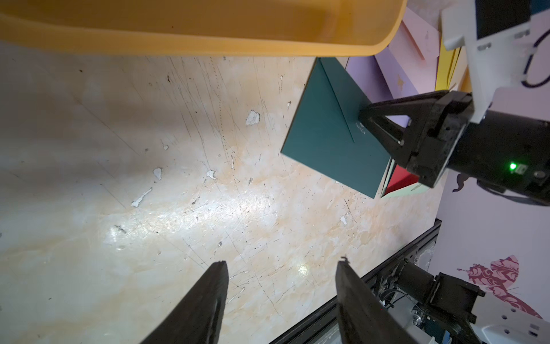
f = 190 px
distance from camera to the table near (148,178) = 13 cm
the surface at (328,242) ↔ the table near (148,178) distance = 24 cm
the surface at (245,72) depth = 15 cm
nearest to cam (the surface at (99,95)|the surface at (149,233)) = the surface at (99,95)
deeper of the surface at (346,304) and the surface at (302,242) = the surface at (302,242)
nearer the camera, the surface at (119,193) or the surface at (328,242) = the surface at (119,193)
